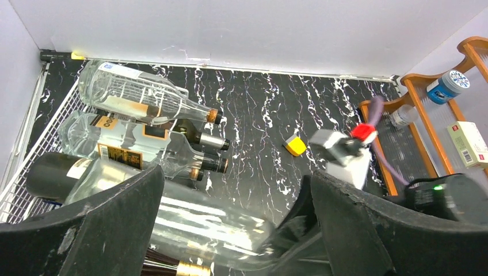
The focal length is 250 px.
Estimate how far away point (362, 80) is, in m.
0.89
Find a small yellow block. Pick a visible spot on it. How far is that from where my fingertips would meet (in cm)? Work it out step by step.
Where the fingertips would meet: at (235, 170), depth ≈ 14.9 cm
Small yellow block: at (293, 144), depth ≈ 66.7 cm
Ahead = object depth - fingertip depth = 66.7 - 14.9 = 51.8 cm
Right of the fingertips ≈ 14.8 cm
Down from the fingertips ≈ -0.8 cm
Straight-line distance = sqrt(ahead^2 + right^2 + down^2) = sqrt(51.8^2 + 14.8^2 + (-0.8)^2) = 53.9 cm
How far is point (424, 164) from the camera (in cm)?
76.5
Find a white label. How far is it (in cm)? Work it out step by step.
Position in the image: (115, 69)
Edge pixels: (100, 65), (138, 75)
Size in pixels = sqrt((138 - 100)^2 + (75 - 65)^2) = 39 px
True size ≈ 6.7 cm
Distance from the camera = focal length * true size / size in pixels = 250 * 6.7 / 39 = 42.9 cm
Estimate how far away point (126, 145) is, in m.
0.40
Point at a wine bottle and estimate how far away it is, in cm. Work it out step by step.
Position in the image: (126, 91)
Edge pixels: (79, 76), (219, 120)
Size in pixels = sqrt((219 - 79)^2 + (120 - 76)^2) = 147 px
True size ≈ 25.7 cm
Distance from the camera = focal length * true size / size in pixels = 250 * 25.7 / 147 = 43.7 cm
